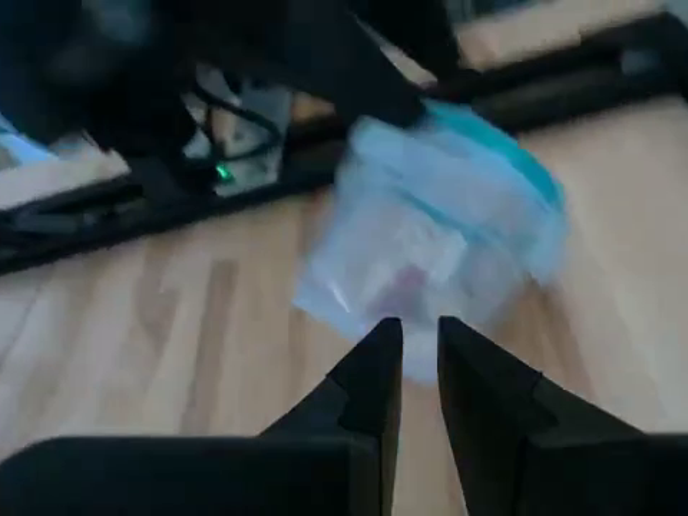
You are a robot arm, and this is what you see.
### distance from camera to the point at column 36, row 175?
Approximately 51.8 centimeters.

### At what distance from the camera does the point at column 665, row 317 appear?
Approximately 19.4 centimeters.

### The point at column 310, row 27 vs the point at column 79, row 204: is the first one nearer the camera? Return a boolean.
True

